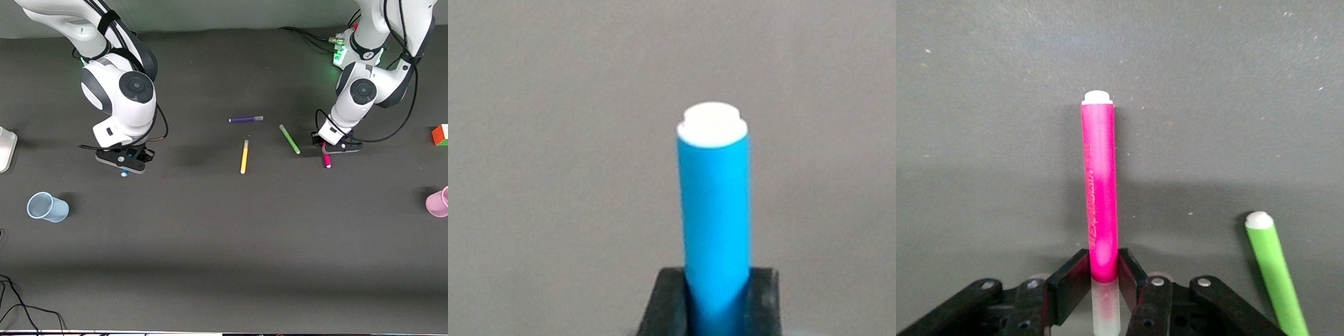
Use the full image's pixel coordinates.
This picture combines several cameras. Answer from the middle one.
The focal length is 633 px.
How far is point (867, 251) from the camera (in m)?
0.410
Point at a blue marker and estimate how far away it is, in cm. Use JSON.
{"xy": [712, 206], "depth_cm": 13.3}
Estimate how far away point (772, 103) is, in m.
0.390
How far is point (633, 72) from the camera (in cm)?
36.0
